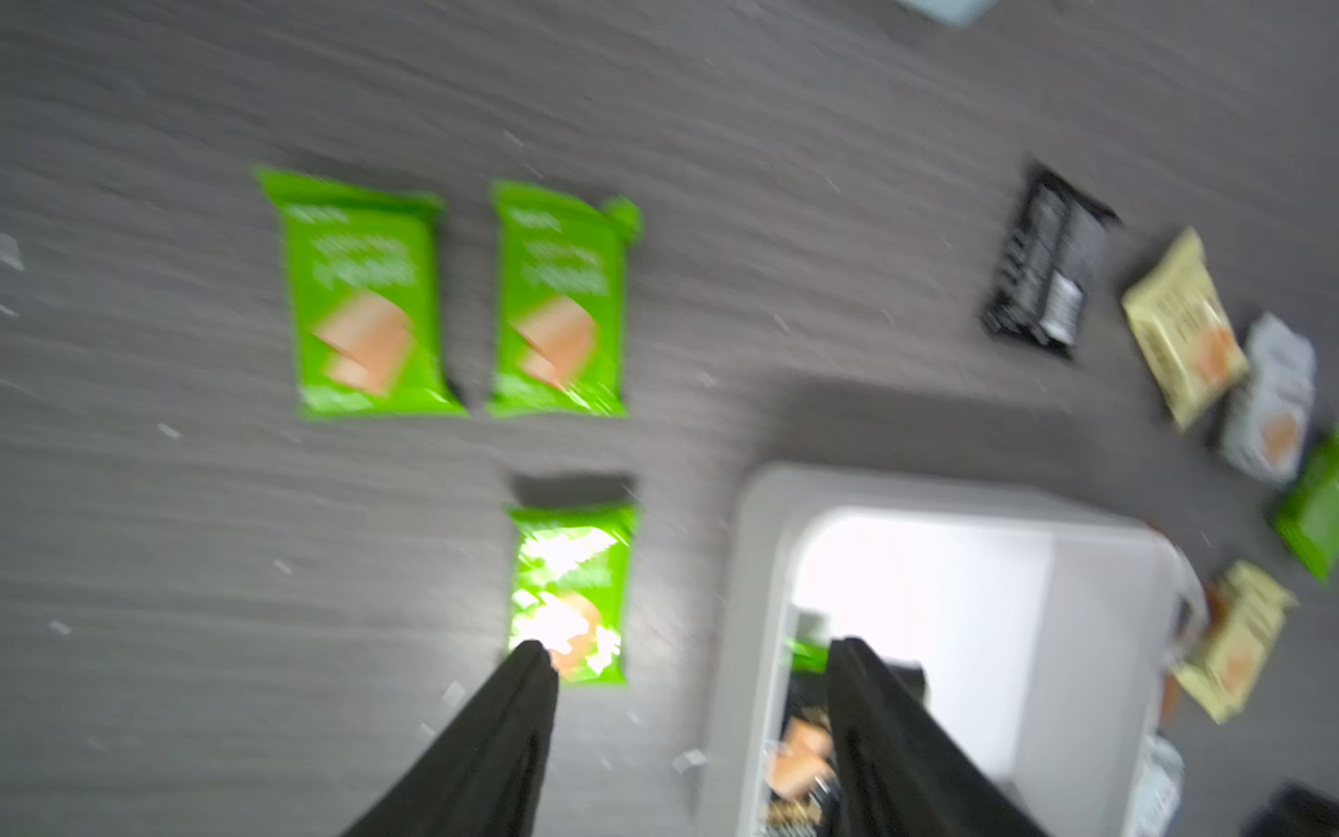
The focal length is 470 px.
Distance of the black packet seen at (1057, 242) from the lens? About 23.3 cm.
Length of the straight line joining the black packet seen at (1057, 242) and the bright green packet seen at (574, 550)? About 26.9 cm.
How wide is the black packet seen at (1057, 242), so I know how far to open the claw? About 4.7 cm.
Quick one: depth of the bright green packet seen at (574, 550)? About 18.7 cm.
